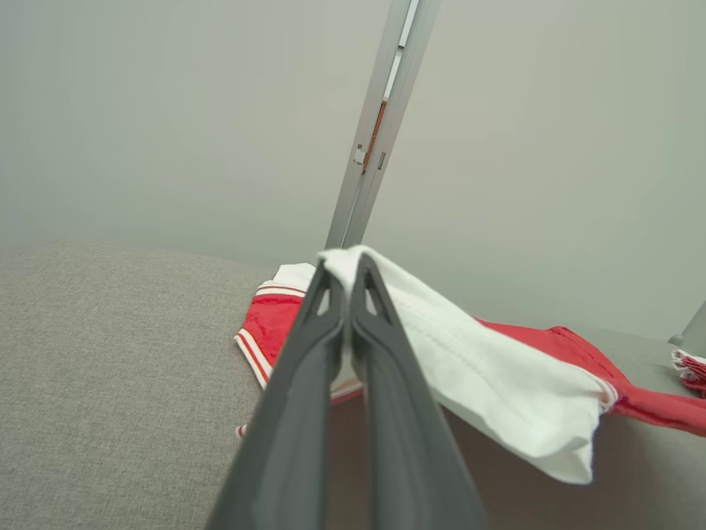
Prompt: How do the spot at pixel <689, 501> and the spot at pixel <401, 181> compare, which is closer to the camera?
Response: spot at pixel <689, 501>

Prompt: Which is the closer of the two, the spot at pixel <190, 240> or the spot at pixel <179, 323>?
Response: spot at pixel <179, 323>

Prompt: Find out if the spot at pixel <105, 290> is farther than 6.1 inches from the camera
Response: Yes

